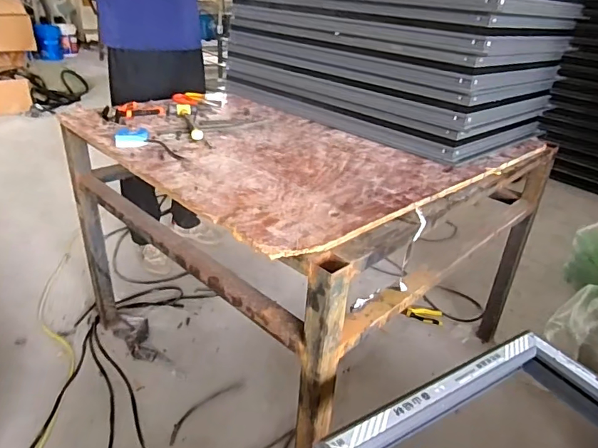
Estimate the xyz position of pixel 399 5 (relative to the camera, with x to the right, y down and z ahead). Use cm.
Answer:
(23.3, -50.7, 105.6)

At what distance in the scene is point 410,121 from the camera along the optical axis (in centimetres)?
115.0

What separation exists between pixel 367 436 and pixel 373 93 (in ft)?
2.87

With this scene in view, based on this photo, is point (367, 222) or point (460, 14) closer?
point (367, 222)

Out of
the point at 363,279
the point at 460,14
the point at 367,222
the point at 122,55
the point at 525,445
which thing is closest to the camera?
the point at 367,222

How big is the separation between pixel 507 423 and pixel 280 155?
3.163ft

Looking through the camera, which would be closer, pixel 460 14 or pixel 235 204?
pixel 235 204

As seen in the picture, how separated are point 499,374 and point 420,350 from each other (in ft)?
2.87

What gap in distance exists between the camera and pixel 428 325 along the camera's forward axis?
5.360 feet

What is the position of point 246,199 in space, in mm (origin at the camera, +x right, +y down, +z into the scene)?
(-94, -45, 822)

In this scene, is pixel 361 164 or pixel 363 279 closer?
pixel 361 164

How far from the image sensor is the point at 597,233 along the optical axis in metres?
1.72

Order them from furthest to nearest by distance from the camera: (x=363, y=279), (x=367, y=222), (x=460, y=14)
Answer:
(x=363, y=279) > (x=460, y=14) > (x=367, y=222)

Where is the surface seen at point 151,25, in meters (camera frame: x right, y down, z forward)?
(-0.493, -0.666, 1.546)

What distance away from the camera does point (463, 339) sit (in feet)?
5.23

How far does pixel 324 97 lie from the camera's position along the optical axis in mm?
1381

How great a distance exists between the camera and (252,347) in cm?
147.9

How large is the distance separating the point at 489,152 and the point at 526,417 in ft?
2.43

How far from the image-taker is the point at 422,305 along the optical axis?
175.3cm

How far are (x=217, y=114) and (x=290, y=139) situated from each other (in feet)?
0.91

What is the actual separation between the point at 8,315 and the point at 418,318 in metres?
1.52

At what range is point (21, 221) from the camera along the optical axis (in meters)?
2.00

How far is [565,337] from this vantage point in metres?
1.44
